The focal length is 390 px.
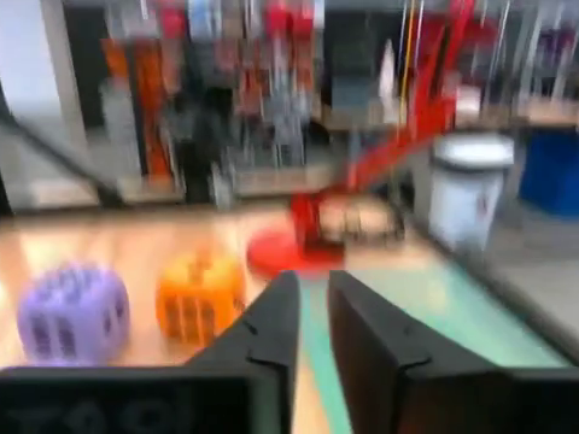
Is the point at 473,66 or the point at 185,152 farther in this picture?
the point at 473,66

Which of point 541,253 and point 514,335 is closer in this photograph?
point 514,335

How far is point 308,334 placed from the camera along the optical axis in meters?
0.427

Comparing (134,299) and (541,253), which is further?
(541,253)

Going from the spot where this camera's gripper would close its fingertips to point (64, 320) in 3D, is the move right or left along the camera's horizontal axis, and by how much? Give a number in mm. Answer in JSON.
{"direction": "left", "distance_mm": 211}

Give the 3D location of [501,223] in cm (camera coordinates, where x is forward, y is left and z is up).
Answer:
(272.2, -144.9, -4.6)

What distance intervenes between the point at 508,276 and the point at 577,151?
1187 mm

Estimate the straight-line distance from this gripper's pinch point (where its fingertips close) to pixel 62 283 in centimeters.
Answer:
34.8

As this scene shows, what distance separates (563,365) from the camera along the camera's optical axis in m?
0.389

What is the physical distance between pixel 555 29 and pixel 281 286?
555.5 centimetres

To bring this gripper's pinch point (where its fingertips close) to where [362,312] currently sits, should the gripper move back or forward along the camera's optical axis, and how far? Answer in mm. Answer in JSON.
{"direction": "back", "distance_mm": 32}

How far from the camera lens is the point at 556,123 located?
251.1 cm

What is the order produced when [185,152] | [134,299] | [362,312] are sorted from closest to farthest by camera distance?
1. [362,312]
2. [134,299]
3. [185,152]

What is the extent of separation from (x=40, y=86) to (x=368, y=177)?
16.923 ft

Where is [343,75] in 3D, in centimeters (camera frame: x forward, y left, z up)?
(219.9, -29.8, 79.4)

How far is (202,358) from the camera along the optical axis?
0.198 ft

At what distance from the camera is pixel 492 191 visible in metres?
2.222

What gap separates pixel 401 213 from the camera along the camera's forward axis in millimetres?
719

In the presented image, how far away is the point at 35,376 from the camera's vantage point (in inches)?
1.33

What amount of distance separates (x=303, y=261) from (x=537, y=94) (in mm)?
5153

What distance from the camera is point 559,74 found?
14.725 ft

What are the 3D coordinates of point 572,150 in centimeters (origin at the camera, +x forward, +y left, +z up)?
(265.8, -188.3, 44.7)

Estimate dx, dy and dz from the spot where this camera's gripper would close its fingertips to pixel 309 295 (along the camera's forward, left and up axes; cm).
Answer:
(38.4, -1.8, -8.0)

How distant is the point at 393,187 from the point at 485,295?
0.347 m

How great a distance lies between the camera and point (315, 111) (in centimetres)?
238.8

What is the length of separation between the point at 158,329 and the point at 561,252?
2.581 meters

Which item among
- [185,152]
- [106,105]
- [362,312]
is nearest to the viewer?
[362,312]
